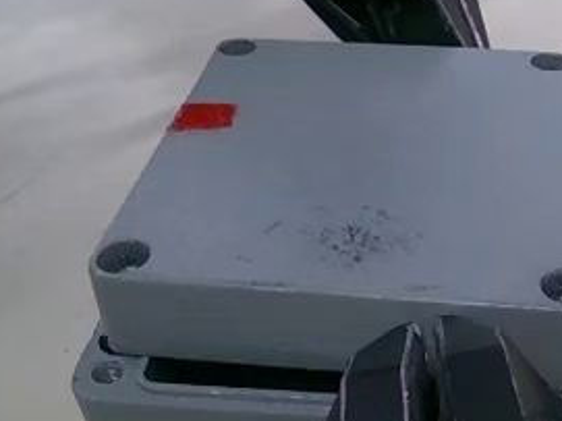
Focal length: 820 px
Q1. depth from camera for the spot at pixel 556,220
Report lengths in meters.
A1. 0.110m.

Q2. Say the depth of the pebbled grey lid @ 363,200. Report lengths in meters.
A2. 0.117m.

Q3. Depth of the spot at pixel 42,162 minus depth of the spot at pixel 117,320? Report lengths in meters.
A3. 0.128m.

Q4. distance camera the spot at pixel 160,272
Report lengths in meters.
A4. 0.103m.

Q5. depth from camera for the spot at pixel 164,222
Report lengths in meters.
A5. 0.111m.

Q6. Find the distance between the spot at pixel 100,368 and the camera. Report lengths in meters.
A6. 0.113m.

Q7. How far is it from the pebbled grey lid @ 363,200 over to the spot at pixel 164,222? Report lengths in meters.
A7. 0.028m.

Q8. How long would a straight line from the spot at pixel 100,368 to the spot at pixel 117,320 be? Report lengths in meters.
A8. 0.010m.

